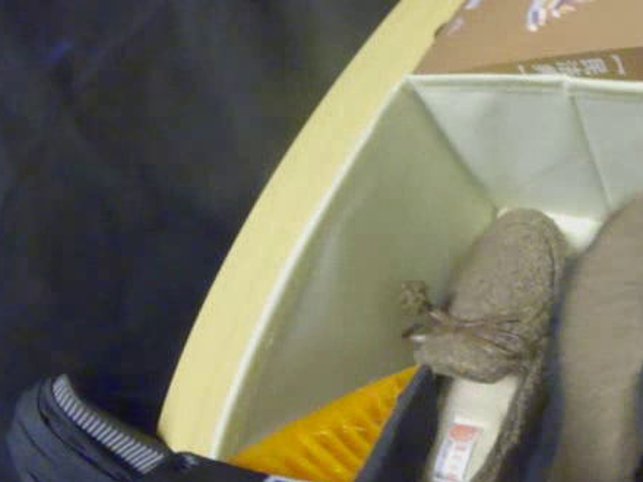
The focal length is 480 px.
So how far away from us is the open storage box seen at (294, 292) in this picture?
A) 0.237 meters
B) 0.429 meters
A
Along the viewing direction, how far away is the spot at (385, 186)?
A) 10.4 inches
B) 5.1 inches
A
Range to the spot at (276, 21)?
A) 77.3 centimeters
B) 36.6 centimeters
A
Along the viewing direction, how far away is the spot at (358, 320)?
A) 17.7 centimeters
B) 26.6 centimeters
B
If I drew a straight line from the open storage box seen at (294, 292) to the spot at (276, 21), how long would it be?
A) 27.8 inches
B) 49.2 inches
A
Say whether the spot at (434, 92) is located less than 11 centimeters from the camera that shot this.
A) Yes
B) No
B
